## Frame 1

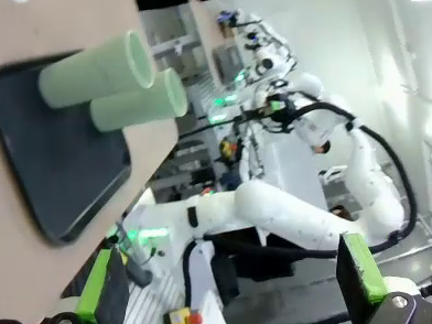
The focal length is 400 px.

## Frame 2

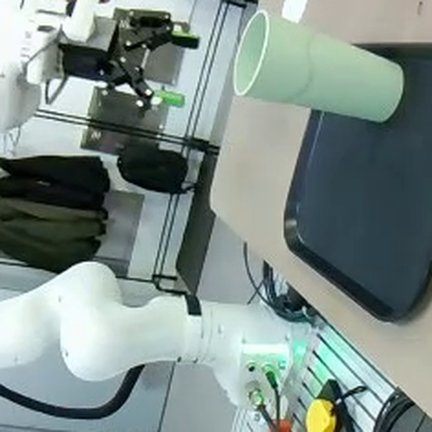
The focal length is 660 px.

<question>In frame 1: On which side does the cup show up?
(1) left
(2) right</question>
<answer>(1) left</answer>
